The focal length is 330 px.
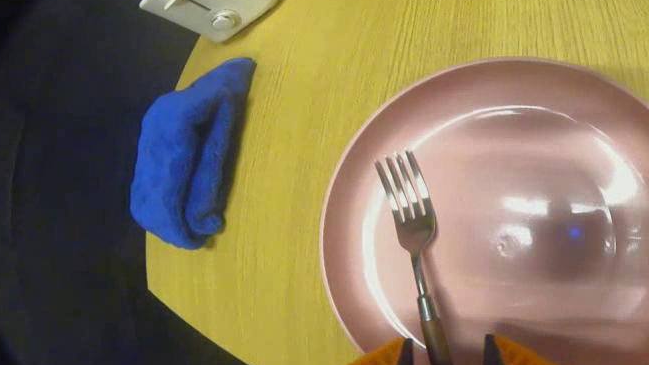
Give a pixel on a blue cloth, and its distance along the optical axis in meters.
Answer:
(186, 151), 0.247 meters

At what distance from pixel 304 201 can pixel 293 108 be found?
85 millimetres

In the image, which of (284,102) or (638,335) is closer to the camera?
(638,335)

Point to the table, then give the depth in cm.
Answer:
(601, 1), 12.6 cm

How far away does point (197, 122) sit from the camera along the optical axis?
0.826 ft

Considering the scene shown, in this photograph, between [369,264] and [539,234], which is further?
[369,264]

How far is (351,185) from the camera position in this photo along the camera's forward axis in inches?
6.92

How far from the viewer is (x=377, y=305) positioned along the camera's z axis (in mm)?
160

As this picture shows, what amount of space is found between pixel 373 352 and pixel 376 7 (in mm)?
268

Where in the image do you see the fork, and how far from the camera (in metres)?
(421, 271), 0.146 metres

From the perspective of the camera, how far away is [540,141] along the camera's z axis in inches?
5.09

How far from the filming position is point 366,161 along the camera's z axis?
17.4cm

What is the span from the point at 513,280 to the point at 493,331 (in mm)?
31

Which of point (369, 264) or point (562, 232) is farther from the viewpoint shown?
point (369, 264)

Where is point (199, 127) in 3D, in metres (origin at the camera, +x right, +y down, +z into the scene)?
(-0.108, -0.052, 0.257)

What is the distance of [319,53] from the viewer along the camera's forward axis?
25.2 centimetres

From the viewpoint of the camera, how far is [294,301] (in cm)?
21.0

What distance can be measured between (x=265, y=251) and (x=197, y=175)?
3.60 inches

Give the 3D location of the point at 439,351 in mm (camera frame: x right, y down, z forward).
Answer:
(45, 85, 119)

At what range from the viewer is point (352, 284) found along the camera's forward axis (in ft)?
0.542
